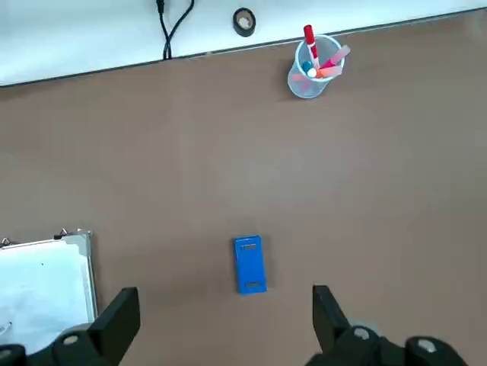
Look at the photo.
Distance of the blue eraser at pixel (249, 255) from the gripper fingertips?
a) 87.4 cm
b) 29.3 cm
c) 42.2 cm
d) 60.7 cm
c

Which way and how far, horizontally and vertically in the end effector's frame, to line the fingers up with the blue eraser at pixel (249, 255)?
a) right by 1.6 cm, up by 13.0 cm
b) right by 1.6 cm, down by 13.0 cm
b

